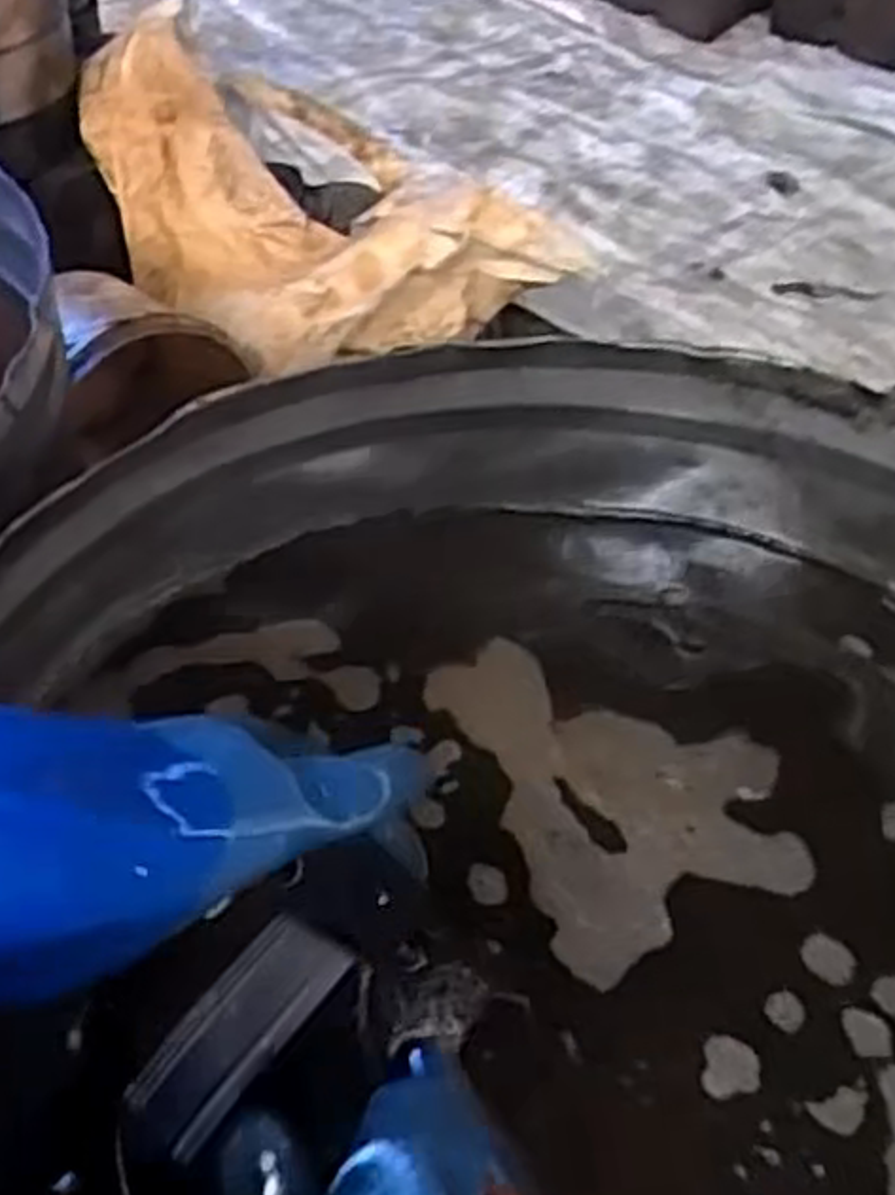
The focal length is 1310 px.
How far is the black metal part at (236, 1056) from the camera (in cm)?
33.4
